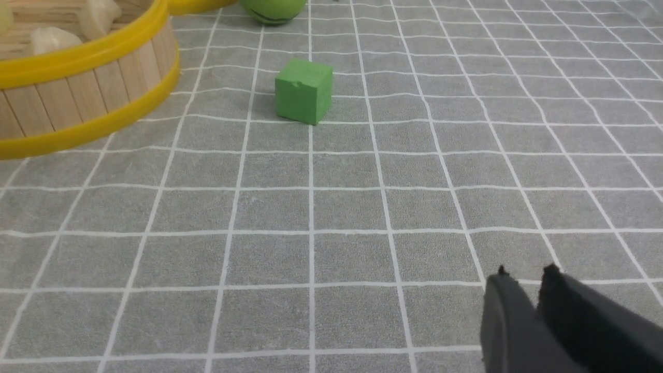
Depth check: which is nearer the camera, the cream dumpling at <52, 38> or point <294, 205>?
point <294, 205>
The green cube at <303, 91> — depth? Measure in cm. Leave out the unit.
35
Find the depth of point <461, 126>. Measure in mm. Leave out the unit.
375
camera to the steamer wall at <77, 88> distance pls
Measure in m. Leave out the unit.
0.31
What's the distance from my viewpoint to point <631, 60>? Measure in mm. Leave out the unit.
478
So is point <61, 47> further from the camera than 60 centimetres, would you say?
nope
